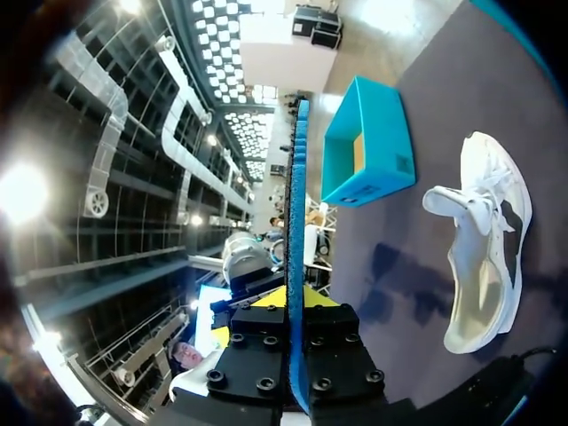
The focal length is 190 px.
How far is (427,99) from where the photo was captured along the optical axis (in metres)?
0.287

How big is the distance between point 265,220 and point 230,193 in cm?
201.9

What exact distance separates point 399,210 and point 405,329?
29.3 cm

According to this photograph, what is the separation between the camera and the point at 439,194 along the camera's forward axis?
12.5 cm

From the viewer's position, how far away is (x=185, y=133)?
5.127m

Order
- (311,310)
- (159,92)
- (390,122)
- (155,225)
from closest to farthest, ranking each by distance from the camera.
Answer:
(311,310) → (390,122) → (159,92) → (155,225)

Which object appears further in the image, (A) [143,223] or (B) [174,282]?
(B) [174,282]

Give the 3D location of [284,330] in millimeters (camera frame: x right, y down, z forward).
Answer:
(-5, 48, 70)

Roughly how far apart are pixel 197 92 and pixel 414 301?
7.602 m

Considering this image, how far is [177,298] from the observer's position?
564.8 centimetres

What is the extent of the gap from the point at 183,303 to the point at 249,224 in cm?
439.1

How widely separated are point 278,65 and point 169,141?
3904 millimetres

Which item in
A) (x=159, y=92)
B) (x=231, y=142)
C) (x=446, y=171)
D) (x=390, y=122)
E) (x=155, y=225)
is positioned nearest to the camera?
(x=446, y=171)

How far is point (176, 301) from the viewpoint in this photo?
5.495 m

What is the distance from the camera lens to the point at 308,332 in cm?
7.1

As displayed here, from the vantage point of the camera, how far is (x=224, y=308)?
0.210 m

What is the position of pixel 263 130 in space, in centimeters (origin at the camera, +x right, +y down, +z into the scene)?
(-136.4, -359.5, 694.9)

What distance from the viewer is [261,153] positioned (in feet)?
24.286

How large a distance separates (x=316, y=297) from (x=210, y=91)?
7955 mm

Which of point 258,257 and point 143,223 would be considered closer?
point 258,257

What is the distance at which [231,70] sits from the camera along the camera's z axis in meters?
4.483

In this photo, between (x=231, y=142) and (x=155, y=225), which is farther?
(x=231, y=142)

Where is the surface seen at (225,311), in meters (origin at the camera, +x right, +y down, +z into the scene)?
(-0.090, 0.120, 0.205)
